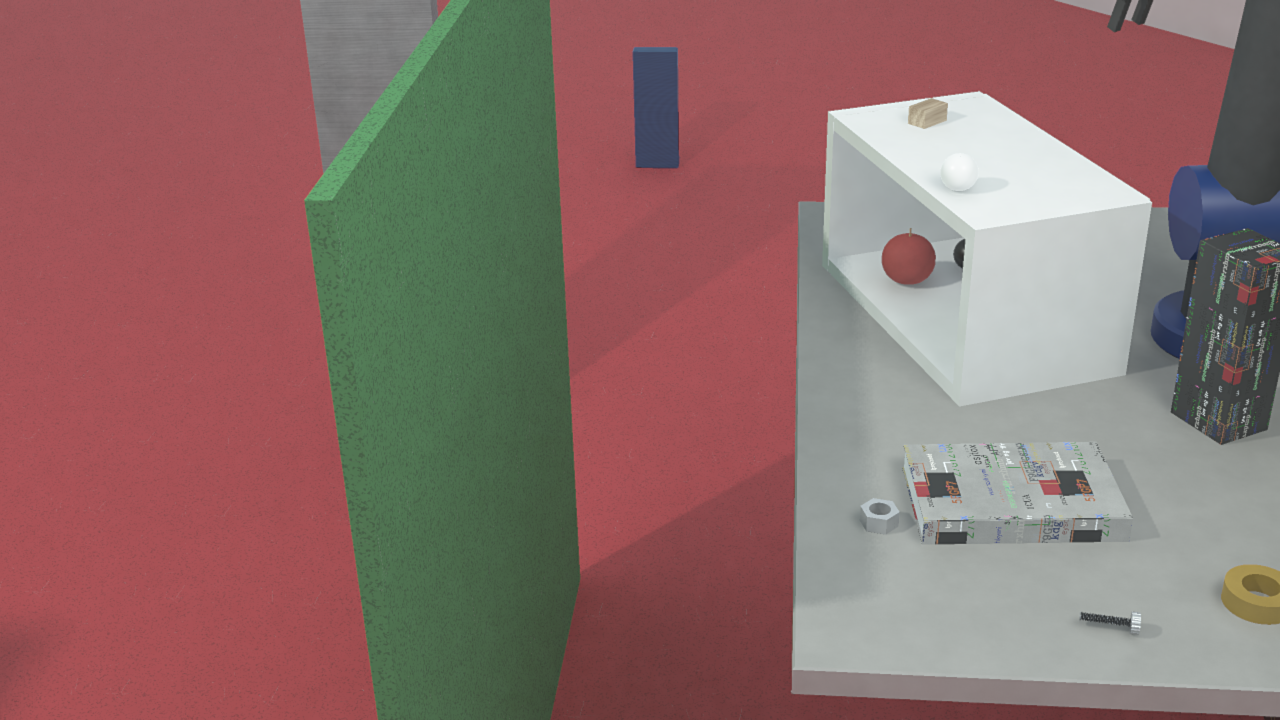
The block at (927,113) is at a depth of 1.77 m.
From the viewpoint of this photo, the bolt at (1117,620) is 1.29 m away.
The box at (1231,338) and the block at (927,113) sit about 0.45 m from each other.
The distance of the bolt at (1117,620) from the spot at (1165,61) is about 3.83 m.
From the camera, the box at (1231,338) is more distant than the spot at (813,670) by 0.23 m.
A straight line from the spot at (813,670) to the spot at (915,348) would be 0.55 m long.
